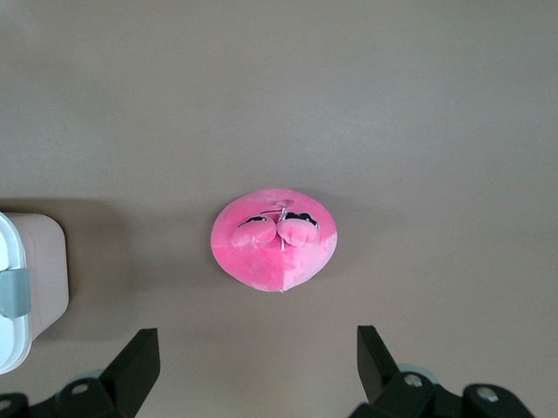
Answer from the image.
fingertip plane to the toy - 26 cm
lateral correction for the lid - 34 cm to the left
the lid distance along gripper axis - 28 cm
